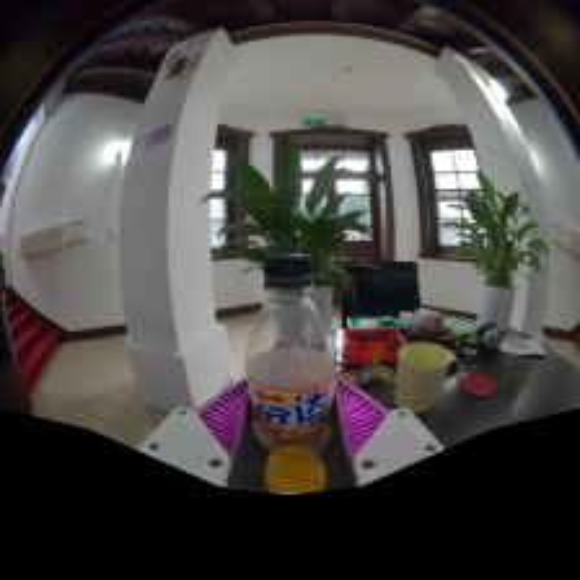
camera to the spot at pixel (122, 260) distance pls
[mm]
1035 millimeters or so.
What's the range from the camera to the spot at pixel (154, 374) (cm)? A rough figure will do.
Roughly 110 centimeters from the viewpoint.
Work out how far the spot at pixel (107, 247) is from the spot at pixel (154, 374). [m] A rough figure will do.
Roughly 2.15 meters in a straight line.
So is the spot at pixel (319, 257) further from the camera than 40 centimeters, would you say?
Yes.
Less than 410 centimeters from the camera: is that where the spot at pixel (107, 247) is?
Yes.
